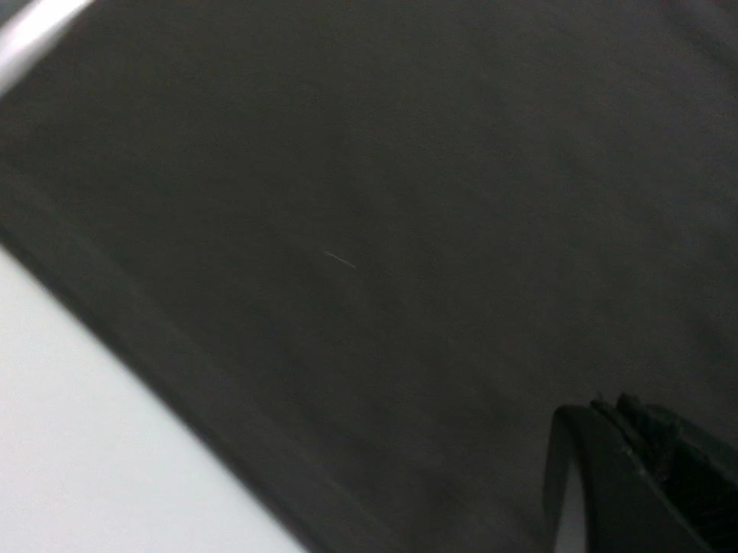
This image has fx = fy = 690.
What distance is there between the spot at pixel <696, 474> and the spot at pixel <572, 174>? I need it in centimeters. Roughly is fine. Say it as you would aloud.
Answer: twenty-four centimetres
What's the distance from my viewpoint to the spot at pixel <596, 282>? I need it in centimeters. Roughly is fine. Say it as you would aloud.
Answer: thirty-one centimetres
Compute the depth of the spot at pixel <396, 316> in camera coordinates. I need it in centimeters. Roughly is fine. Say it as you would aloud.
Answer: thirty centimetres
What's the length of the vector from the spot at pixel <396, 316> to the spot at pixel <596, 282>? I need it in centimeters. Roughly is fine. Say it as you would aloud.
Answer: nine centimetres
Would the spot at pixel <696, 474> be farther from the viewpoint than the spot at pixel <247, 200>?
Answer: no
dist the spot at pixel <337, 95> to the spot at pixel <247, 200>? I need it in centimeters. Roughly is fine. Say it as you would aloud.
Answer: six centimetres
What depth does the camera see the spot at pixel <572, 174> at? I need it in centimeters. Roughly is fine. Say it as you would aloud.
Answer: thirty-two centimetres
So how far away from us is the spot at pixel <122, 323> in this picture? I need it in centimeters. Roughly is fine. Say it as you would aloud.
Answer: thirty centimetres
